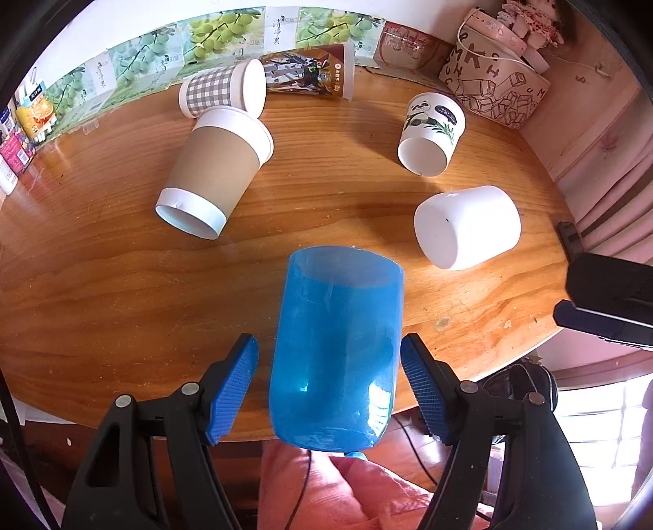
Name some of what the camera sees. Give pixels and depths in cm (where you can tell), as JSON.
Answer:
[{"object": "brown-sleeved paper cup", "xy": [214, 171], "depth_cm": 13.8}, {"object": "wooden table", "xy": [102, 294]}]

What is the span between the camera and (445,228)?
16.3 cm

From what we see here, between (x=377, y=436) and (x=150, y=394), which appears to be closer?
(x=377, y=436)

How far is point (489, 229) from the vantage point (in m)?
0.163

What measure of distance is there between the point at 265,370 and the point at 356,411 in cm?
7.7

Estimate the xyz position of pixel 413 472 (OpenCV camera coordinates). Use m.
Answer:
(0.365, 0.847, 0.763)

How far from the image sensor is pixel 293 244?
18.6cm

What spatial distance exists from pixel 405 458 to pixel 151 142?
3.935 ft

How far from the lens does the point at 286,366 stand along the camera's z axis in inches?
4.25

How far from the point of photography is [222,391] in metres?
0.072

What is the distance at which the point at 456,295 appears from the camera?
0.194m

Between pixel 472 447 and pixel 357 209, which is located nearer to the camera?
pixel 472 447

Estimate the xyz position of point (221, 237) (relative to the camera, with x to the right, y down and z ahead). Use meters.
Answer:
(-0.081, -0.027, 0.179)

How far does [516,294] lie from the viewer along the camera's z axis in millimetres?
209

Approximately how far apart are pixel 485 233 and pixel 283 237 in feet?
0.511

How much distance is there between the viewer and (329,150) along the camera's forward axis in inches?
9.07

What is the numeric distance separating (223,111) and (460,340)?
0.828 ft

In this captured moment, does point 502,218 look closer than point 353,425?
No
